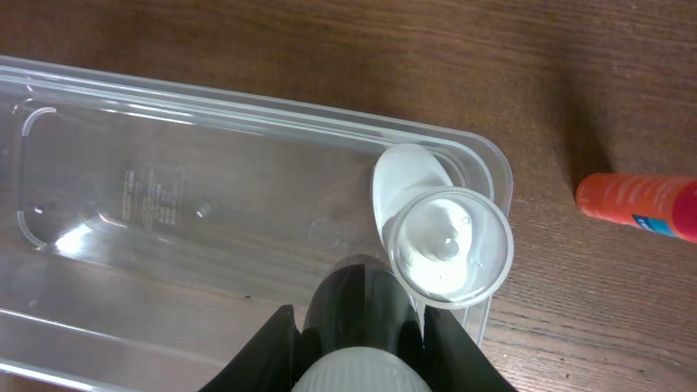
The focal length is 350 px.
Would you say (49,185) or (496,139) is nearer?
(496,139)

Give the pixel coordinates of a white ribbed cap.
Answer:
(362, 372)

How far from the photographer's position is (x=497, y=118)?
0.219 m

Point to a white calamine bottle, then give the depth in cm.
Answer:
(451, 242), 15.0 cm

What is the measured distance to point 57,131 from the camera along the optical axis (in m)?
0.248

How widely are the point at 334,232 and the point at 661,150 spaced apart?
0.674 ft

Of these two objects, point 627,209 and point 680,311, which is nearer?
point 627,209

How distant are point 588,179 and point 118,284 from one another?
0.323 m

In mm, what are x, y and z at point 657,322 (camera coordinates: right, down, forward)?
(196, 80, 220)

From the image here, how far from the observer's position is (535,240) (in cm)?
22.3

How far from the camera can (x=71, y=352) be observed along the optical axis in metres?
0.263

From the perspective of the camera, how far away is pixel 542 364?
22.9 cm

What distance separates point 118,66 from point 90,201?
0.318 feet

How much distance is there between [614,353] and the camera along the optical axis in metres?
0.224

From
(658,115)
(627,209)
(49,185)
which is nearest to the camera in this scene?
(627,209)

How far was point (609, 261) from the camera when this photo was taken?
8.64 inches

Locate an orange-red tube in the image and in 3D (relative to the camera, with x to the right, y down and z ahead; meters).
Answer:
(644,207), at (0.140, 0.006, 0.164)

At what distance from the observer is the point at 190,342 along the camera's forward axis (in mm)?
253

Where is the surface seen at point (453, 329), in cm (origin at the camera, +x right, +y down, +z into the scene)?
(2.4, 2.9, 7.7)

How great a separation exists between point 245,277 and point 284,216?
52 mm
